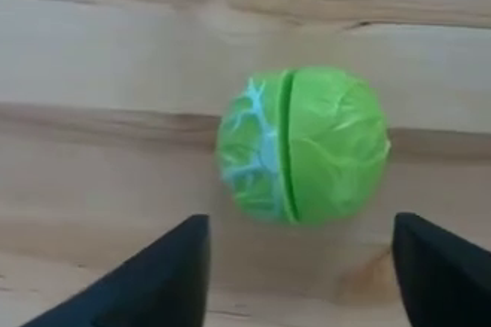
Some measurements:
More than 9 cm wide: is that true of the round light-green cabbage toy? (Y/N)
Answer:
N
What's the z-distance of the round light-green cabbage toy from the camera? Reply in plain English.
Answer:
13.3 cm.
